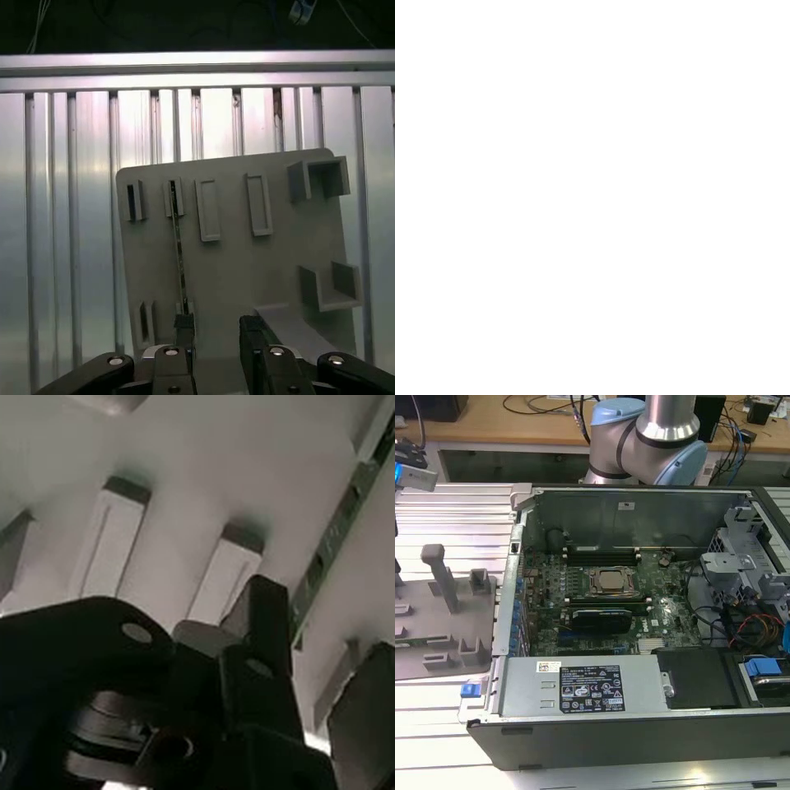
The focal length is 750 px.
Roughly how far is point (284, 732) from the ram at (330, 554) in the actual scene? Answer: The direct distance between point (284, 732) and the ram at (330, 554) works out to 19 centimeters.
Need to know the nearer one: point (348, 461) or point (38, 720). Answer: Of point (348, 461) and point (38, 720), the camera is closer to point (38, 720).
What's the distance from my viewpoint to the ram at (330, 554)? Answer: The range from the camera to the ram at (330, 554) is 29 centimeters.
